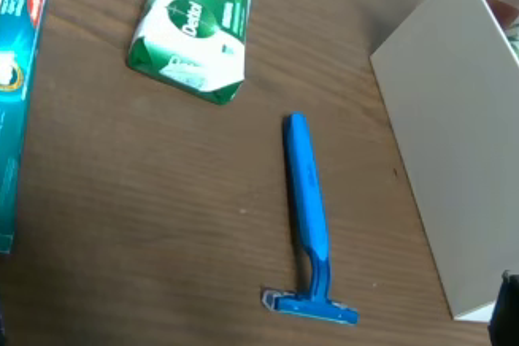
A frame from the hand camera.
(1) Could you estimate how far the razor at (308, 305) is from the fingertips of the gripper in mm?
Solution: Approx. 133mm
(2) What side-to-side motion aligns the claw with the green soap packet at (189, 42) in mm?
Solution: 23mm to the left
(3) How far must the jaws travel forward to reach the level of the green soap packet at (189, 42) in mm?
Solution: Approx. 176mm
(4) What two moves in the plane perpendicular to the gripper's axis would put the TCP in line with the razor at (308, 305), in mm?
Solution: 30mm to the right and 92mm down
